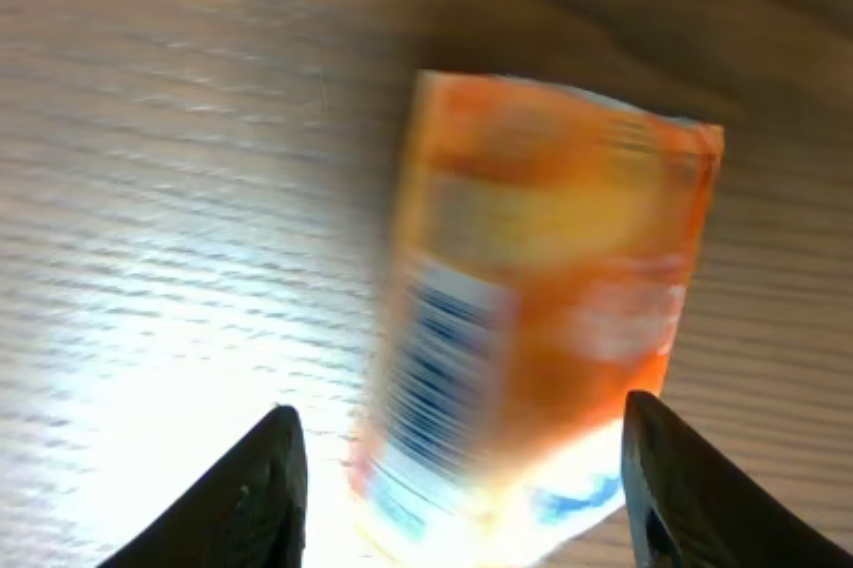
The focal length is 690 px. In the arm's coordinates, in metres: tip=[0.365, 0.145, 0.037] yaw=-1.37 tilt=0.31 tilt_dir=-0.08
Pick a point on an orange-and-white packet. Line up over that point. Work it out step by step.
Orange-and-white packet: at (554, 188)
Spot straight below the gripper: (442, 433)
Gap right in the picture: about 0.016 m
Gap up in the picture: about 0.038 m
Picture right, in the arm's axes = (cos(yaw), sin(yaw)) = (cos(-1.37), sin(-1.37)) = (0.199, -0.980)
Picture up, in the arm's axes = (-sin(yaw), cos(yaw)) = (0.980, 0.199)
Move = gap right * picture right + gap up * picture up = 0.016 * (0.199, -0.980) + 0.038 * (0.980, 0.199) = (0.040, -0.008) m
Target = tip + move = (0.365, 0.145) + (0.040, -0.008) = (0.405, 0.137) m
Distance to move = sqrt(0.040^2 + (-0.008)^2) = 0.041 m
Lined up already (within 0.02 m)? 0.041 >= 0.02, so no
